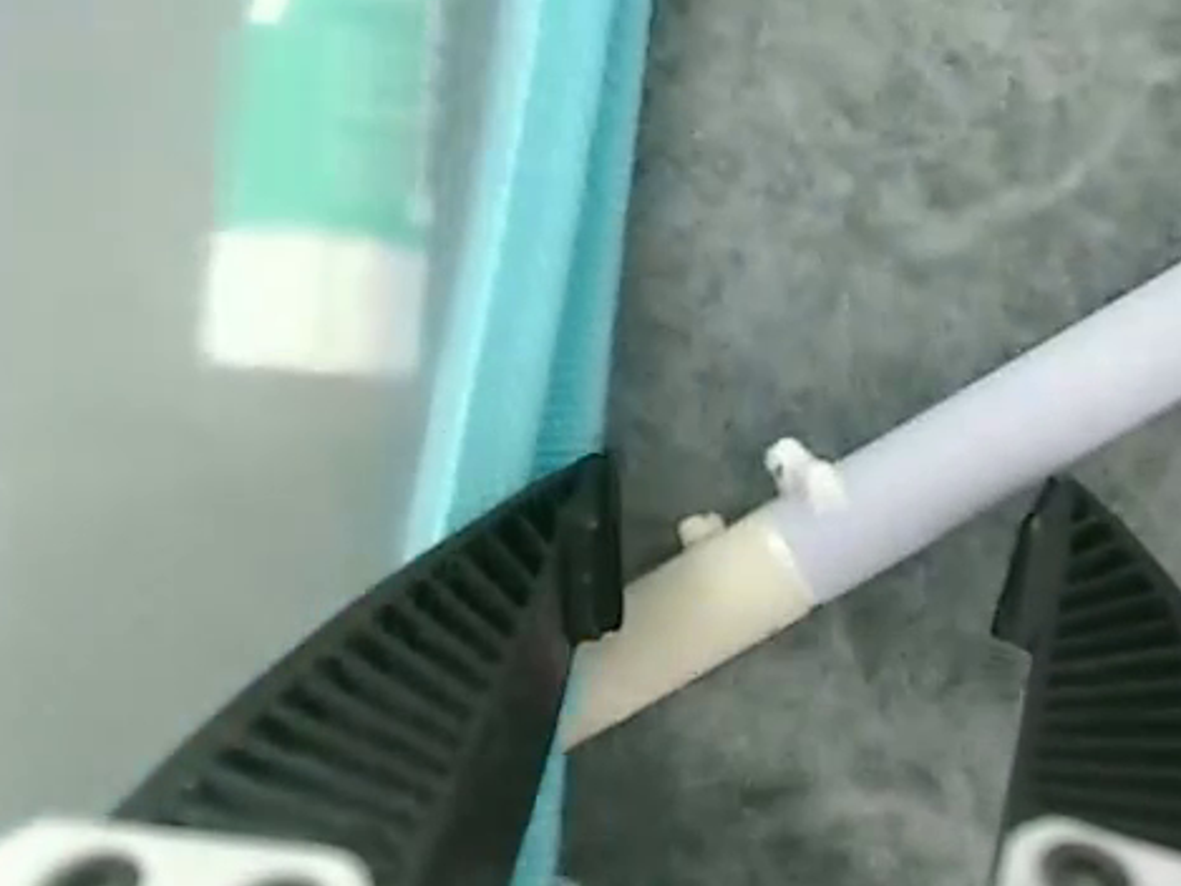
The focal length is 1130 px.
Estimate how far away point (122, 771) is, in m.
0.135
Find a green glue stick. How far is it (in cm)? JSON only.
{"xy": [323, 210], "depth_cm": 12.8}
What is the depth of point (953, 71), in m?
0.121
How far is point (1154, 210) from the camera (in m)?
0.121
